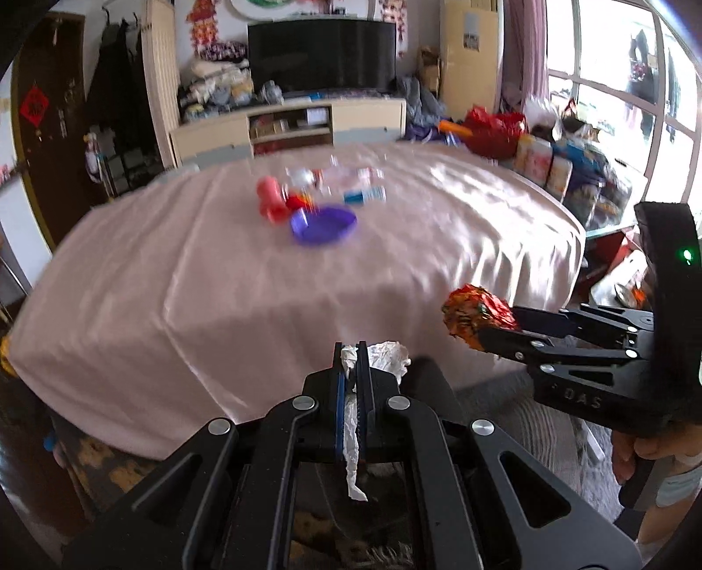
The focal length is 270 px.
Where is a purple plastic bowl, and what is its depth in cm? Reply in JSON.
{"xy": [327, 224], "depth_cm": 30.9}
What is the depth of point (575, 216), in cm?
45.2
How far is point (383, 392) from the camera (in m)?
0.084
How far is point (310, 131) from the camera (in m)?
1.471
